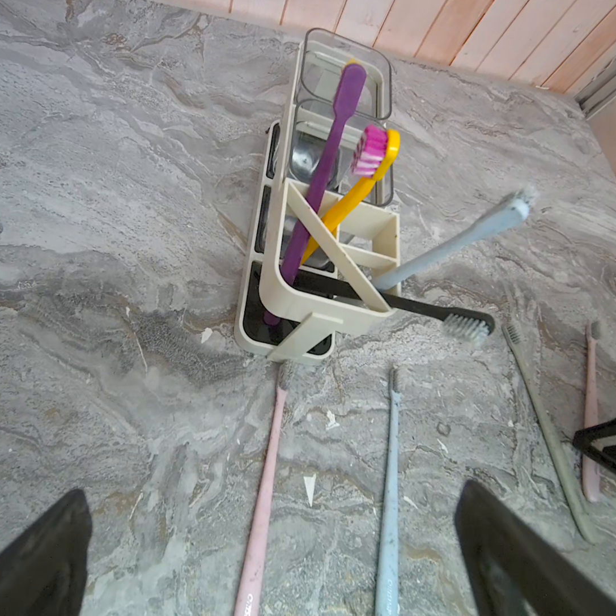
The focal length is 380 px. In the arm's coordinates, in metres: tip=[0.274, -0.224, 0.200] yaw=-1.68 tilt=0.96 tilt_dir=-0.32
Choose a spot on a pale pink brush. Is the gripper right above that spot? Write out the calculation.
Pale pink brush: at (268, 467)
Spot straight below the gripper: (194, 490)
Gap right in the picture ≈ 0.050 m
Gap up in the picture ≈ 0.013 m
Picture right, in the arm's axes = (cos(yaw), sin(yaw)) = (cos(-1.68), sin(-1.68)) = (-0.109, -0.994)
Picture up, in the arm's axes = (-sin(yaw), cos(yaw)) = (0.994, -0.109)
Move = gap right * picture right + gap up * picture up = 0.050 * (-0.109, -0.994) + 0.013 * (0.994, -0.109) = (0.007, -0.051) m
New position = tip + move = (0.274, -0.224) + (0.007, -0.051) = (0.281, -0.275) m
Length of the move = sqrt(0.007^2 + (-0.051)^2) = 0.051 m
Lined up (within 0.02 m)? 0.051 >= 0.02, so no
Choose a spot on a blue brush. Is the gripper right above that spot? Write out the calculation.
Blue brush: at (389, 467)
Spot straight below the gripper: (194, 490)
Gap right in the picture ≈ 0.147 m
Gap up in the picture ≈ 0.013 m
Picture right, in the arm's axes = (cos(yaw), sin(yaw)) = (cos(-1.68), sin(-1.68)) = (-0.109, -0.994)
Picture up, in the arm's axes = (-sin(yaw), cos(yaw)) = (0.994, -0.109)
Move = gap right * picture right + gap up * picture up = 0.147 * (-0.109, -0.994) + 0.013 * (0.994, -0.109) = (-0.003, -0.148) m
New position = tip + move = (0.274, -0.224) + (-0.003, -0.148) = (0.271, -0.372) m
Length of the move = sqrt((-0.003)^2 + (-0.148)^2) = 0.148 m
Lined up (within 0.02 m)? 0.148 >= 0.02, so no
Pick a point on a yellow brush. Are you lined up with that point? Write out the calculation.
Yellow brush: at (363, 184)
Spot straight below the gripper: (194, 490)
Gap right in the picture ≈ 0.054 m
Gap up in the picture ≈ 0.125 m
Picture right, in the arm's axes = (cos(yaw), sin(yaw)) = (cos(-1.68), sin(-1.68)) = (-0.109, -0.994)
Picture up, in the arm's axes = (-sin(yaw), cos(yaw)) = (0.994, -0.109)
Move = gap right * picture right + gap up * picture up = 0.054 * (-0.109, -0.994) + 0.125 * (0.994, -0.109) = (0.118, -0.067) m
New position = tip + move = (0.274, -0.224) + (0.118, -0.067) = (0.392, -0.291) m
Length of the move = sqrt(0.118^2 + (-0.067)^2) = 0.136 m
Lined up (within 0.02 m)? 0.136 >= 0.02, so no
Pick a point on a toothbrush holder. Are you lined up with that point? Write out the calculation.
Toothbrush holder: at (327, 313)
Spot straight below the gripper: (194, 490)
Gap right in the picture ≈ 0.058 m
Gap up in the picture ≈ 0.086 m
Picture right, in the arm's axes = (cos(yaw), sin(yaw)) = (cos(-1.68), sin(-1.68)) = (-0.109, -0.994)
Picture up, in the arm's axes = (-sin(yaw), cos(yaw)) = (0.994, -0.109)
Move = gap right * picture right + gap up * picture up = 0.058 * (-0.109, -0.994) + 0.086 * (0.994, -0.109) = (0.079, -0.067) m
New position = tip + move = (0.274, -0.224) + (0.079, -0.067) = (0.353, -0.291) m
Length of the move = sqrt(0.079^2 + (-0.067)^2) = 0.104 m
Lined up (within 0.02 m)? 0.104 >= 0.02, so no
